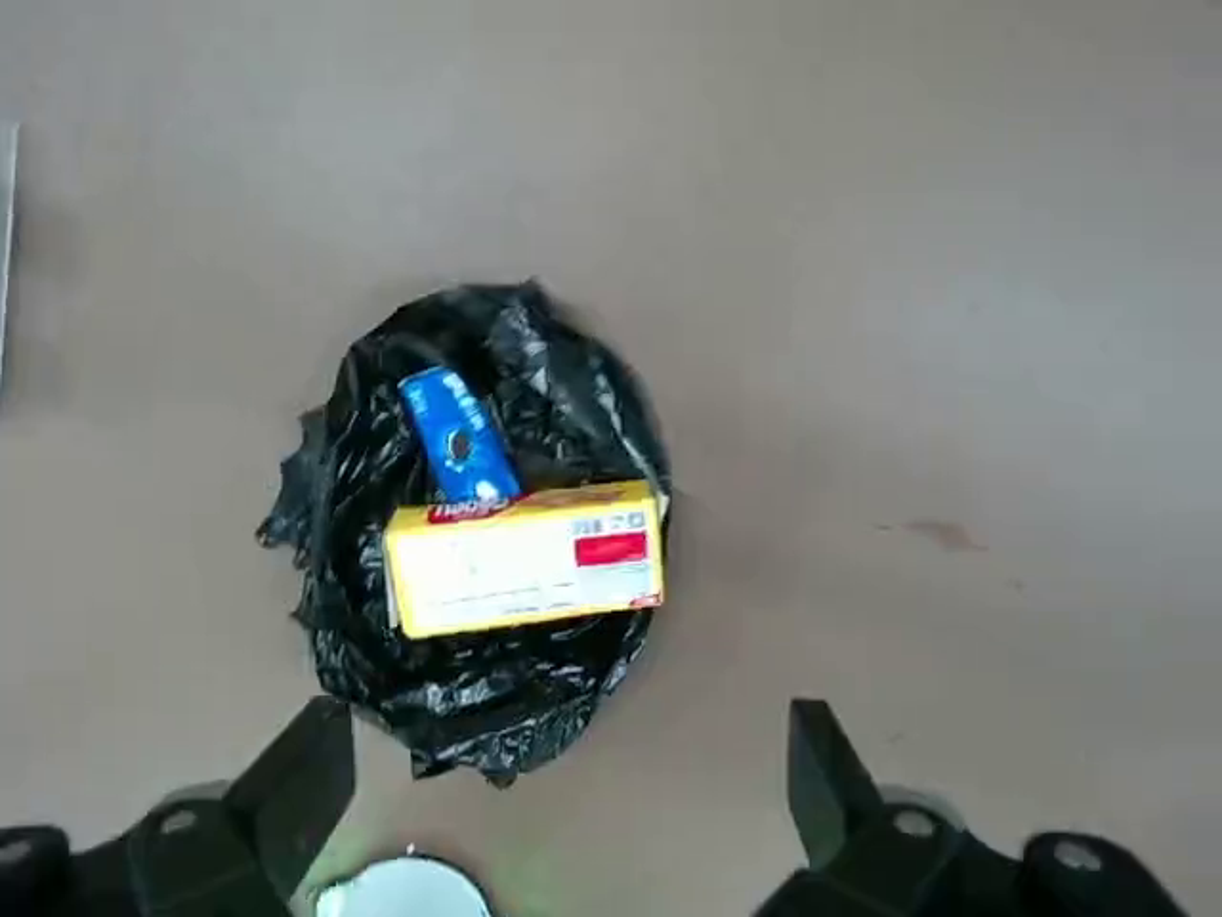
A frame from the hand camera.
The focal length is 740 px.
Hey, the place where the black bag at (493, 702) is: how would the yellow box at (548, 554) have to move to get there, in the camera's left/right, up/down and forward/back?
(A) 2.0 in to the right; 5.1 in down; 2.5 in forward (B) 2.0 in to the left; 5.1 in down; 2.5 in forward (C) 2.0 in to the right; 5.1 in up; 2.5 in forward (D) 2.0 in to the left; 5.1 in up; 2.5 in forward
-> B
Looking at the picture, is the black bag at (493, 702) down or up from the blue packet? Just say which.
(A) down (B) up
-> A
